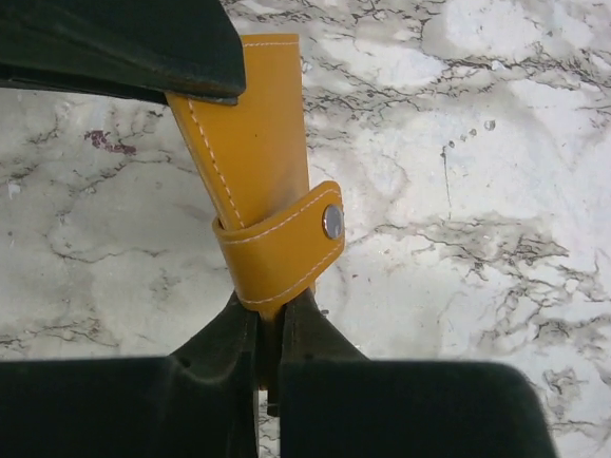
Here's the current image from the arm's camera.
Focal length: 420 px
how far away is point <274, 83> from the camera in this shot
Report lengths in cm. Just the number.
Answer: 11.1
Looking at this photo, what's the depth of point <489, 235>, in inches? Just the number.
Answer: 10.2
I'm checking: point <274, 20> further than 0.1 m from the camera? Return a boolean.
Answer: true
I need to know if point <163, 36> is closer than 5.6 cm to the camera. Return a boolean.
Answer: false
